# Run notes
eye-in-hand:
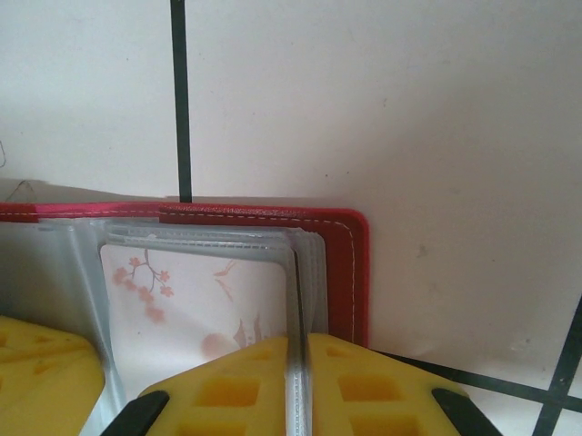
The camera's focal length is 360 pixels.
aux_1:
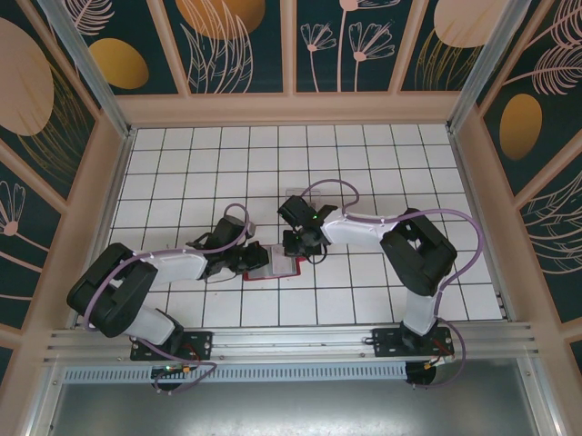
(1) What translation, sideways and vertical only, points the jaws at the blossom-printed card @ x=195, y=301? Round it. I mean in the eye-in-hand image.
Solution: left by 0.03m / up by 0.01m
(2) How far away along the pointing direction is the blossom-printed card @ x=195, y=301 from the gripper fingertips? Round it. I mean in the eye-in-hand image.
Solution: ~0.01m
